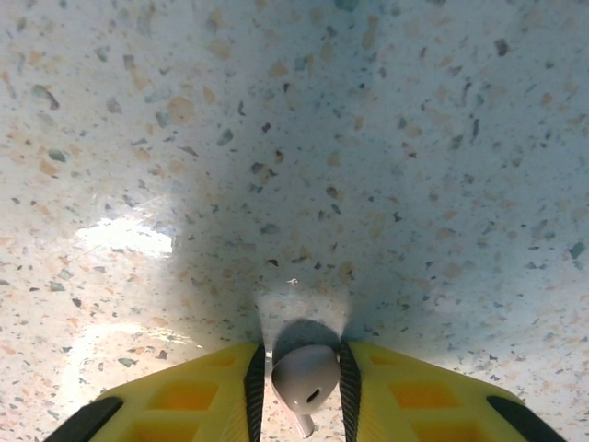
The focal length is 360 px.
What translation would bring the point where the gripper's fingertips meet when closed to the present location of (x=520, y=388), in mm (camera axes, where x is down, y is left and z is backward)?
(11, -62, -7)

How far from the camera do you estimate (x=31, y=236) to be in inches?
2.94

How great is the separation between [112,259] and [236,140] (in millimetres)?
39

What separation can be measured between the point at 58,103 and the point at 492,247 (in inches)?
3.55

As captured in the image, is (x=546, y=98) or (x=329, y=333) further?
(x=329, y=333)

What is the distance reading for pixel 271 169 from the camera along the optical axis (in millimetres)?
69

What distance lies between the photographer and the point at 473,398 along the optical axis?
0.060 meters

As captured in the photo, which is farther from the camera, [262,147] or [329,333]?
[329,333]

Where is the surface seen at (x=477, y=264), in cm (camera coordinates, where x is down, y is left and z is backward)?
(0.9, -4.1, -8.0)

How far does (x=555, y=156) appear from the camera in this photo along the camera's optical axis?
0.069 metres

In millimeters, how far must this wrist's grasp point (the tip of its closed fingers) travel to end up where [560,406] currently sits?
79

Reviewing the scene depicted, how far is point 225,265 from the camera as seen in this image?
0.260 feet

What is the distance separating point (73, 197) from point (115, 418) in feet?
0.137

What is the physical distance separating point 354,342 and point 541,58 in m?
0.067

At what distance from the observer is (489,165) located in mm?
69

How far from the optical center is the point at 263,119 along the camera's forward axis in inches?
2.55

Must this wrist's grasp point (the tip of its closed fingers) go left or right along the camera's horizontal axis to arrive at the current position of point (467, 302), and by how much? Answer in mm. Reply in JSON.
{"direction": "right", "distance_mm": 39}

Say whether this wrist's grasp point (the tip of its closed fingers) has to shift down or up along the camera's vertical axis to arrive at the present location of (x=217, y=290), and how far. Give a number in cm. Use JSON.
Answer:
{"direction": "up", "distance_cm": 2.0}

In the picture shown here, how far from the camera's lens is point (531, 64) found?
6.1 cm

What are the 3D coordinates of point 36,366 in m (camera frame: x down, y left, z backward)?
(0.037, 0.067, -0.092)

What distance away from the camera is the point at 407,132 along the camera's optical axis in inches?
2.61

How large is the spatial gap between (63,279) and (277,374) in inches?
2.14

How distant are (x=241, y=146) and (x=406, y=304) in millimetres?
52

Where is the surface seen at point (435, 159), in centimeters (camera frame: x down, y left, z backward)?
(-1.2, -2.7, -6.9)
